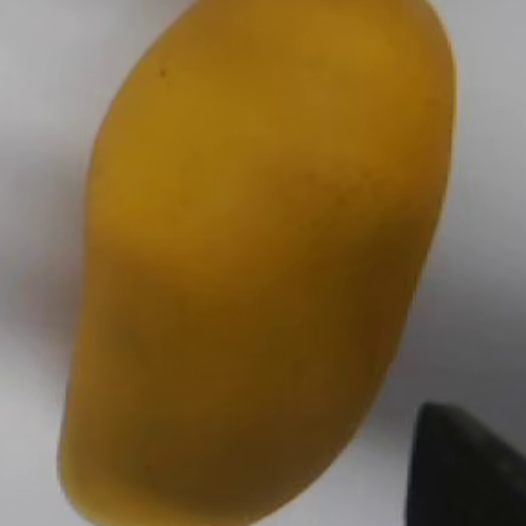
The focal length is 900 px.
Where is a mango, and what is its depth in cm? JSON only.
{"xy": [271, 161], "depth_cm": 14.4}
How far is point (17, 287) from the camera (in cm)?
19.7
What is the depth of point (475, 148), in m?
0.196
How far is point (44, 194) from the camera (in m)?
0.193
